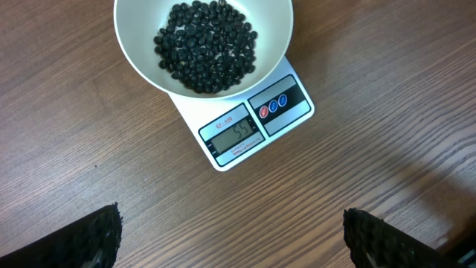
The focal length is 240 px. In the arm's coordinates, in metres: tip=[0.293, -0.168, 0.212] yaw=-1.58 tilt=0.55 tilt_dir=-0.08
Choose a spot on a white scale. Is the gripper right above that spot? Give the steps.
White scale: pixel (236, 123)
Spot straight below the gripper: (229, 175)
Error right in the picture: about 0.007 m
Error up in the picture: about 0.066 m
Picture right, in the arm's axes = (cos(yaw), sin(yaw)) = (cos(-1.58), sin(-1.58)) = (-0.009, -1.000)
Picture up, in the arm's axes = (-sin(yaw), cos(yaw)) = (1.000, -0.009)
Move = error right * picture right + error up * picture up = 0.007 * (-0.009, -1.000) + 0.066 * (1.000, -0.009) = (0.066, -0.008) m
New position = tip + move = (0.293, -0.168) + (0.066, -0.008) = (0.359, -0.176) m
Distance to move = sqrt(0.066^2 + (-0.008)^2) = 0.066 m
Lined up (within 0.02 m)? 0.066 >= 0.02, so no
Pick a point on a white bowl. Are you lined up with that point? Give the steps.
White bowl: pixel (141, 15)
Spot straight below the gripper: (229, 175)
Error right in the picture: about -0.097 m
Error up in the picture: about 0.173 m
Picture right, in the arm's axes = (cos(yaw), sin(yaw)) = (cos(-1.58), sin(-1.58)) = (-0.009, -1.000)
Picture up, in the arm's axes = (-sin(yaw), cos(yaw)) = (1.000, -0.009)
Move = error right * picture right + error up * picture up = -0.097 * (-0.009, -1.000) + 0.173 * (1.000, -0.009) = (0.174, 0.095) m
New position = tip + move = (0.293, -0.168) + (0.174, 0.095) = (0.467, -0.073) m
Distance to move = sqrt(0.174^2 + 0.095^2) = 0.198 m
Lined up (within 0.02 m)? 0.198 >= 0.02, so no
